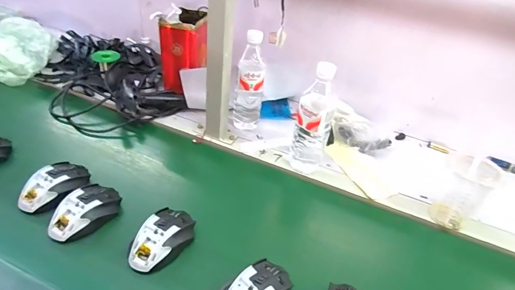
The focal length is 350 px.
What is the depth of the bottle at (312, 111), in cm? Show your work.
Endpoints: (325, 61), (303, 174)
Actual size ≈ 22.4 cm
Size in pixels = √((325 - 303)² + (174 - 61)²) = 115 px
Depth = focal length · actual size / size in pixels = 350 · 22.4 / 115 = 68.2 cm
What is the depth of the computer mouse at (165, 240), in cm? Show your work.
Endpoints: (131, 268), (187, 212)
Actual size ≈ 12.4 cm
Size in pixels = √((187 - 131)² + (268 - 212)²) = 79 px
Depth = focal length · actual size / size in pixels = 350 · 12.4 / 79 = 54.9 cm
